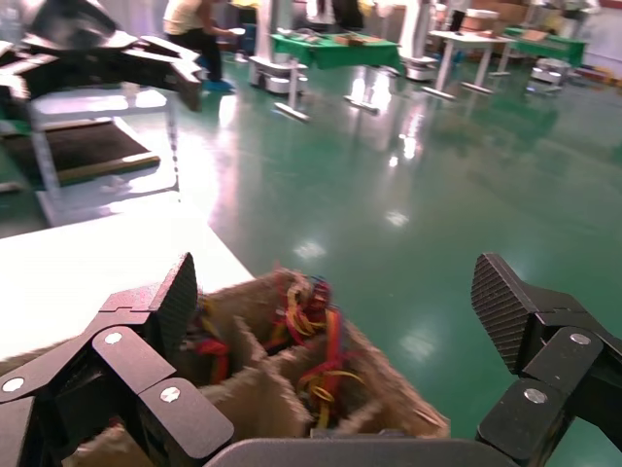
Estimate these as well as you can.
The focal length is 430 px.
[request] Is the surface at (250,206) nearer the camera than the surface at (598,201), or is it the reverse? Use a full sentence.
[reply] In the depth comparison of the surface at (250,206) and the surface at (598,201), the closer one is the surface at (250,206).
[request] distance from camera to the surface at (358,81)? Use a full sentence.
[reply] Relative to the camera, the surface at (358,81) sits at a depth of 519 centimeters.
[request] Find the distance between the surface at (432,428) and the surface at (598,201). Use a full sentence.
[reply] The estimated distance from the surface at (598,201) to the surface at (432,428) is 339 centimeters.
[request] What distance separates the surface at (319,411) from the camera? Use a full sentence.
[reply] Relative to the camera, the surface at (319,411) sits at a depth of 43 centimeters.
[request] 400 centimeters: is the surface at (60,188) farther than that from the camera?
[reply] Nope
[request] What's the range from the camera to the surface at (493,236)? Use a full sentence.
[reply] The surface at (493,236) is at a depth of 255 centimeters.
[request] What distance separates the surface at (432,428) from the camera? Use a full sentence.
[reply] The depth of the surface at (432,428) is 37 centimeters.
